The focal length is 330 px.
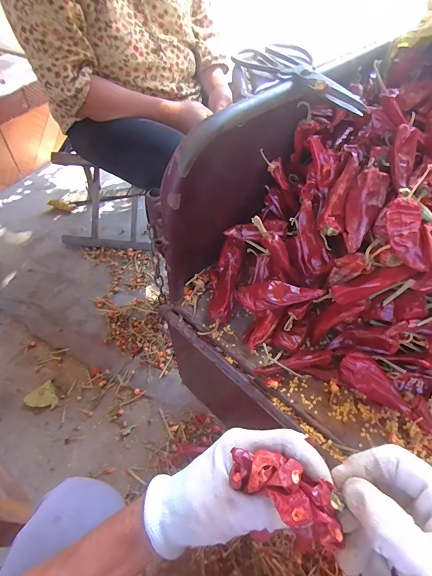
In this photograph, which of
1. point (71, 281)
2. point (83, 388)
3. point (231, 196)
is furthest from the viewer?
point (71, 281)

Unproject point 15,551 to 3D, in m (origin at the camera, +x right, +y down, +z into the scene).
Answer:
(-0.176, 0.232, 0.295)

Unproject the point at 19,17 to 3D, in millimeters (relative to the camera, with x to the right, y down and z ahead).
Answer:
(-312, -429, 535)

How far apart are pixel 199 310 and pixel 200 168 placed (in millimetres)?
187

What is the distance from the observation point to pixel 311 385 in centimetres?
37.8

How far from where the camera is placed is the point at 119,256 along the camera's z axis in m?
1.007

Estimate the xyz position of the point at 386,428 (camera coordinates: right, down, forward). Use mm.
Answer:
(183, 151, 350)

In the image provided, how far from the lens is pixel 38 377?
83.2 cm

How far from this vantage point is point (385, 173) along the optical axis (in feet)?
1.186

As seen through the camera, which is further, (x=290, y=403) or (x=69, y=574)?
(x=290, y=403)

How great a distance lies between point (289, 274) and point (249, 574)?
0.572 metres

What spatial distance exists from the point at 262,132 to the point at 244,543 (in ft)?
2.330

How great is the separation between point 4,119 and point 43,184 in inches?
8.35

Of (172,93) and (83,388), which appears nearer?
(172,93)

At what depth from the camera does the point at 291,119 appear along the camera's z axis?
412mm

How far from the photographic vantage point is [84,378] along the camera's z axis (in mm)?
821

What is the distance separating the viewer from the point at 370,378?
35.8 cm

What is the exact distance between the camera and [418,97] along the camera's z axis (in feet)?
1.390

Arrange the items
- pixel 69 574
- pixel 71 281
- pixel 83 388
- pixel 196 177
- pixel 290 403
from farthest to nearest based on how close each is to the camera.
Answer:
pixel 71 281
pixel 83 388
pixel 290 403
pixel 196 177
pixel 69 574

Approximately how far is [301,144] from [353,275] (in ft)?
0.631

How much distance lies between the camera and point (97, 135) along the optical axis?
2.510ft

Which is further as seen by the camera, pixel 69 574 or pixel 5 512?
pixel 5 512

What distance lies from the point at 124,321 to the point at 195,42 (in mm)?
687
